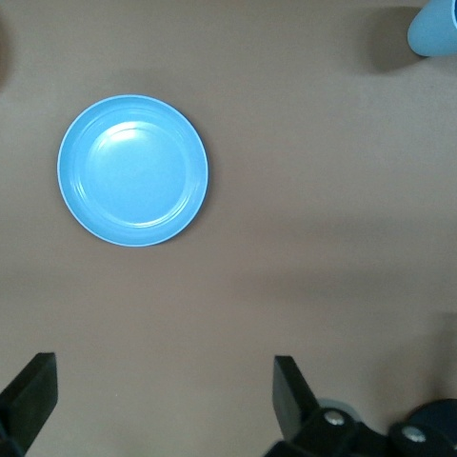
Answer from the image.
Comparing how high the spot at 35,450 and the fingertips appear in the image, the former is lower.
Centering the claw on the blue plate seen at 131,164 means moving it 7 centimetres left and 11 centimetres up.
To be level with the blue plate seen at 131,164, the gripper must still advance 35 centimetres.
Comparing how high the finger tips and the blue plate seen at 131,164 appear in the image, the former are lower.
